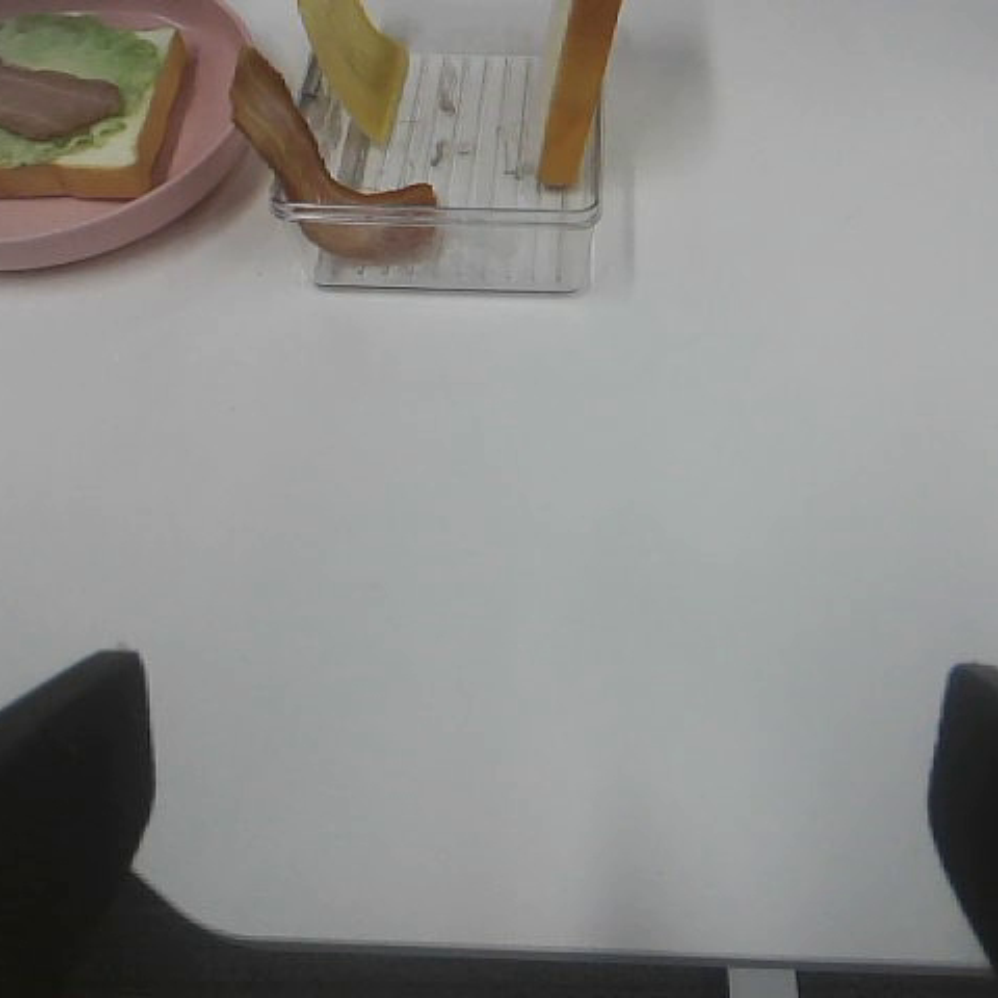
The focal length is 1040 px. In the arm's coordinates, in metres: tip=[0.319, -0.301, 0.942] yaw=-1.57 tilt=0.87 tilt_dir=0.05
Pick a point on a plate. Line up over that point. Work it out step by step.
Plate: at (25, 233)
Going straight down, the gripper lands at: (575, 919)
Gap right in the picture ≈ -0.238 m
Gap up in the picture ≈ 0.282 m
Picture right, in the arm's axes = (cos(yaw), sin(yaw)) = (cos(-1.57), sin(-1.57)) = (0.001, -1.000)
Picture up, in the arm's axes = (-sin(yaw), cos(yaw)) = (1.000, 0.001)
Move = gap right × picture right + gap up × picture up = -0.238 × (0.001, -1.000) + 0.282 × (1.000, 0.001) = (0.282, 0.238) m
Goal = tip + move = (0.319, -0.301) + (0.282, 0.238) = (0.601, -0.063) m
Length of the move = √(0.282² + 0.238²) = 0.369 m
Lined up already (within 0.02 m)? 0.369 ≥ 0.02, so no
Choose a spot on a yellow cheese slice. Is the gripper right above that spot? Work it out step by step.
Yellow cheese slice: at (364, 63)
Going straight down, the gripper lands at: (575, 919)
Gap right in the picture ≈ -0.095 m
Gap up in the picture ≈ 0.377 m
Picture right, in the arm's axes = (cos(yaw), sin(yaw)) = (cos(-1.57), sin(-1.57)) = (0.001, -1.000)
Picture up, in the arm's axes = (-sin(yaw), cos(yaw)) = (1.000, 0.001)
Move = gap right × picture right + gap up × picture up = -0.095 × (0.001, -1.000) + 0.377 × (1.000, 0.001) = (0.377, 0.095) m
Goal = tip + move = (0.319, -0.301) + (0.377, 0.095) = (0.696, -0.206) m
Length of the move = √(0.377² + 0.095²) = 0.389 m
Lined up (within 0.02 m)? 0.389 ≥ 0.02, so no
